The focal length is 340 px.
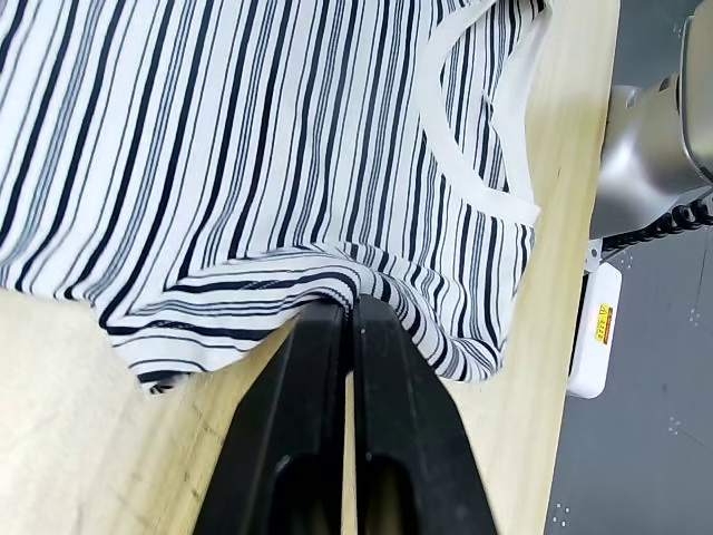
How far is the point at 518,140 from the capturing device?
0.740 ft

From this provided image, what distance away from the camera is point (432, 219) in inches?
7.09

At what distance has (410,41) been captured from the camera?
199 mm

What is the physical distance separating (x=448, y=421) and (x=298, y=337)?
0.03m

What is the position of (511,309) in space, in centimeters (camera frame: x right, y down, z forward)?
(9.4, 1.5, 20.9)

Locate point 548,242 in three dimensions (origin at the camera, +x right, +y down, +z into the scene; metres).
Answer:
(0.129, -0.029, 0.232)

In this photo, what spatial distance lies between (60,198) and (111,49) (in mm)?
64

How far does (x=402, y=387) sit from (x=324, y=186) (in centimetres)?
12.1

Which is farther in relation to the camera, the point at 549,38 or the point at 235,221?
the point at 549,38

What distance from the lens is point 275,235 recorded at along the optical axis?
5.77 inches

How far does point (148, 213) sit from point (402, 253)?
0.362ft

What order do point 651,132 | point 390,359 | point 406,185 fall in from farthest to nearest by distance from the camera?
point 651,132, point 406,185, point 390,359

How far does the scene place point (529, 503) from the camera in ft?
0.66

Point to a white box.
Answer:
(587, 334)

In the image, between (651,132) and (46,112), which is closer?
(46,112)

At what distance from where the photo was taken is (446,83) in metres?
0.21

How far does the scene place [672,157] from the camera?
245mm

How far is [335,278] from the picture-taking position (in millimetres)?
121
